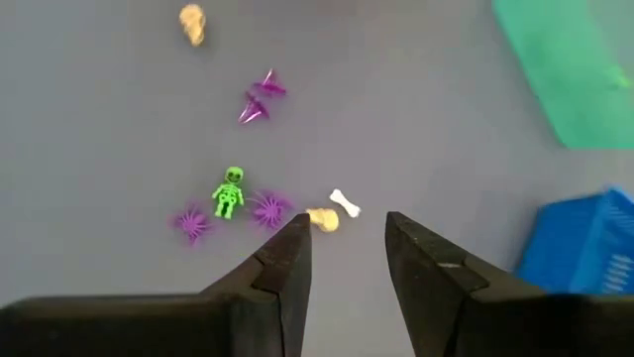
<question>quick one: wrist camera frame, up or down for the fingers to point at the translucent green plastic tray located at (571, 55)</question>
<answer>up</answer>
<question>What direction, left or right, puts the gripper in line with the translucent green plastic tray?</question>
<answer>right</answer>
